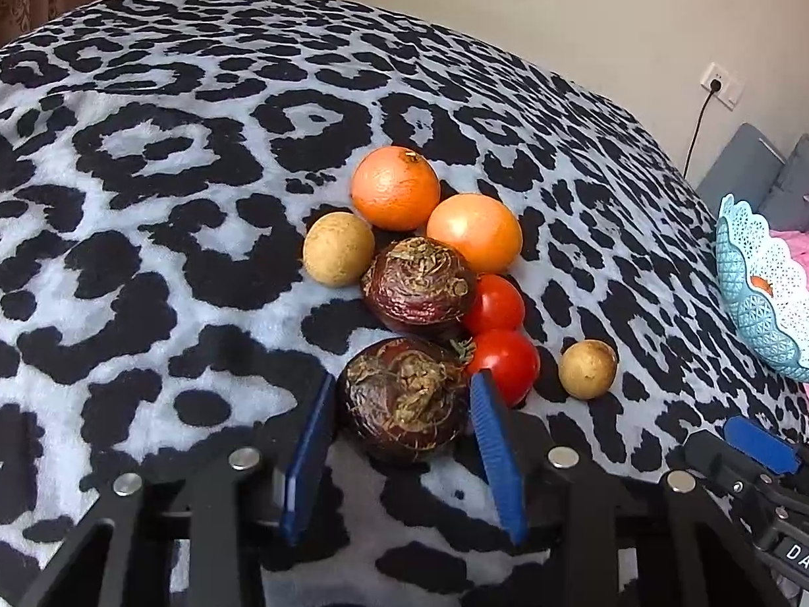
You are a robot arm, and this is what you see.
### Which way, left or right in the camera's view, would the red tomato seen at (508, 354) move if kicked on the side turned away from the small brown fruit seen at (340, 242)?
left

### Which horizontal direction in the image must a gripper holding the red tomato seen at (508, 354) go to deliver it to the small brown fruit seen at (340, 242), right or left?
left

